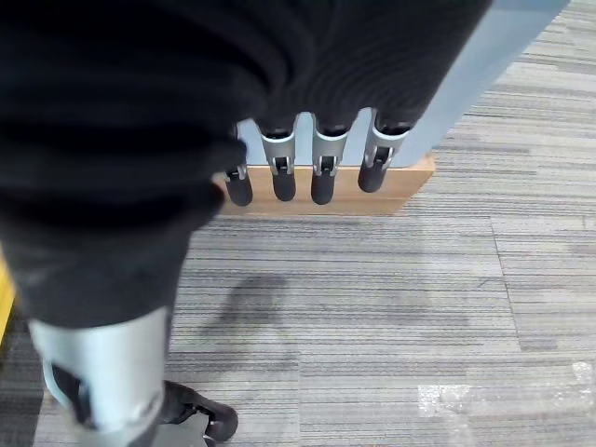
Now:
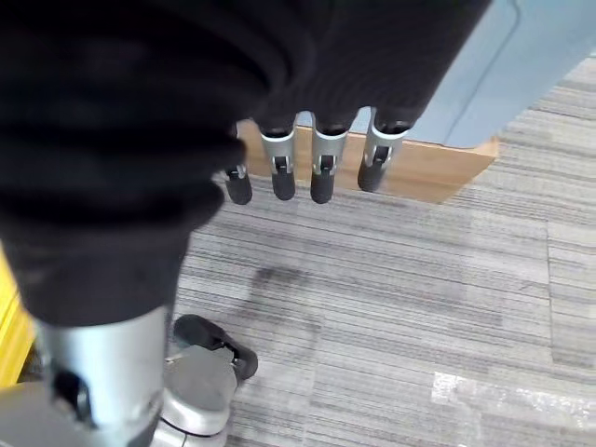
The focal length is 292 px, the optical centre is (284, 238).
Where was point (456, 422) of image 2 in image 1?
[447, 431]
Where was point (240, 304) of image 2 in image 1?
[211, 357]
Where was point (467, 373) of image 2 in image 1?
[447, 380]
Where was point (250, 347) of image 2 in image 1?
[227, 404]
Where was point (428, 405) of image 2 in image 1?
[418, 421]
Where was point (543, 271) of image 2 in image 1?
[496, 265]
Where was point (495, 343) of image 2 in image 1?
[467, 343]
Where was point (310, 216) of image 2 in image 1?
[270, 248]
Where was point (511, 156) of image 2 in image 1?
[447, 161]
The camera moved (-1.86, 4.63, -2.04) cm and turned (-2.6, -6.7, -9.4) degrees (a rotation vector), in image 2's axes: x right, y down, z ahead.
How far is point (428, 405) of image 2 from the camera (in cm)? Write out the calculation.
In image 1: (418, 421)
Lens distortion: small
With the camera's turn undone = (418, 421) rotated by (2.6, 6.7, 9.4) degrees = (424, 435)
Parallax in y = 435 − 405 = 30 px
Pixels from centre = 435 − 238 = 197 px
Depth = (focal length × move down − pixels from centre × move ahead) / parallax = (292 × 4.63 − 197 × (-2.04)) / 30 = (1351.96 − (-401.88)) / 30 = 1753.84 / 30 = 58.5 cm
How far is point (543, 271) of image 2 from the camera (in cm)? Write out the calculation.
In image 1: (496, 265)
Lens distortion: small
With the camera's turn undone = (496, 265) rotated by (2.6, 6.7, 9.4) degrees = (544, 294)
Parallax in y = 294 − 271 = 23 px
Pixels from centre = 294 − 238 = 56 px
Depth = (focal length × move down − pixels from centre × move ahead) / parallax = (292 × 4.63 − 56 × (-2.04)) / 23 = (1351.96 − (-114.24)) / 23 = 1466.2 / 23 = 63.7 cm
